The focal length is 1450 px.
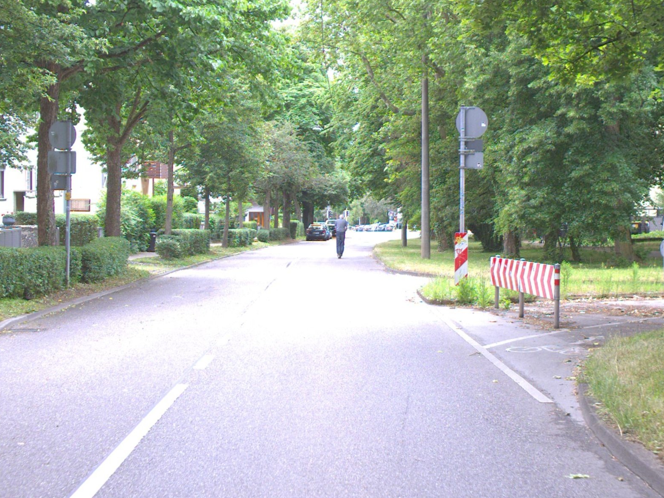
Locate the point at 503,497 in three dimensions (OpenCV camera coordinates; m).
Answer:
(0.98, 1.40, 8.26)

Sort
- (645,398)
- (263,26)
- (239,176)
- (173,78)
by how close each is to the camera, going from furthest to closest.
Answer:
(239,176) → (173,78) → (263,26) → (645,398)

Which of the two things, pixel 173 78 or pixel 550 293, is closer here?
pixel 550 293

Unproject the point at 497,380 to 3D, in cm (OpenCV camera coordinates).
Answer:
(162, 128, 1425)

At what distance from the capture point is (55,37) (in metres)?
22.3

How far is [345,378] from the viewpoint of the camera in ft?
47.2

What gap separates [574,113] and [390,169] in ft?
124

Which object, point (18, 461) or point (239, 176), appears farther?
point (239, 176)

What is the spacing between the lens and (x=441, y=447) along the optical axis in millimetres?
10010

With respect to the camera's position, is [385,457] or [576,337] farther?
[576,337]

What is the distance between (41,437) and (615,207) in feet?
107

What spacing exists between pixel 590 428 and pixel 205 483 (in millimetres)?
3649

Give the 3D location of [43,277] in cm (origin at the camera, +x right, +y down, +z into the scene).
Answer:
(-506, 49, 2551)

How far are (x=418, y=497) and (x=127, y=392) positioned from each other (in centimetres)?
521

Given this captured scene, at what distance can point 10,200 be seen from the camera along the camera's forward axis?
5242 cm

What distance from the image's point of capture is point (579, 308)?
84.4 ft

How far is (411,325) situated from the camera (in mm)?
21807

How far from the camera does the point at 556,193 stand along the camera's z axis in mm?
41562

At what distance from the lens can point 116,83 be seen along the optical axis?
32283 millimetres

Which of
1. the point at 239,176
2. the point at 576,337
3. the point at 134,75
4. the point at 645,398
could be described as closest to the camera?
the point at 645,398

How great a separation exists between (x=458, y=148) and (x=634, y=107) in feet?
52.2

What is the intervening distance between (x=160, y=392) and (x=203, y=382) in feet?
3.14

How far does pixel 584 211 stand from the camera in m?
41.5
